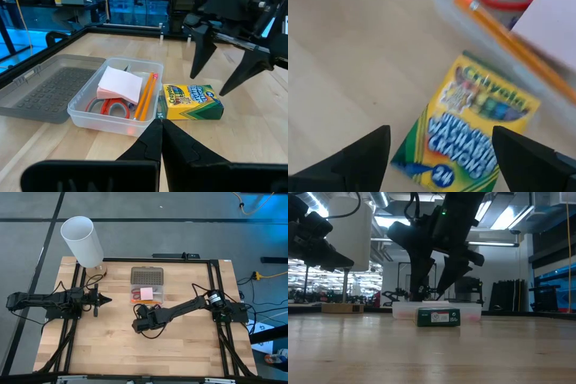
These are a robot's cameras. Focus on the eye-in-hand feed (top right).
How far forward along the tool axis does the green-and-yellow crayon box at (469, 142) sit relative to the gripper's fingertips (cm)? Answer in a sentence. Along the tool axis, the green-and-yellow crayon box at (469, 142) sits beyond the tool tip by 2.8 centimetres.
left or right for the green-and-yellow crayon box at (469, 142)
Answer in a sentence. The green-and-yellow crayon box at (469, 142) is positioned to the gripper's right.
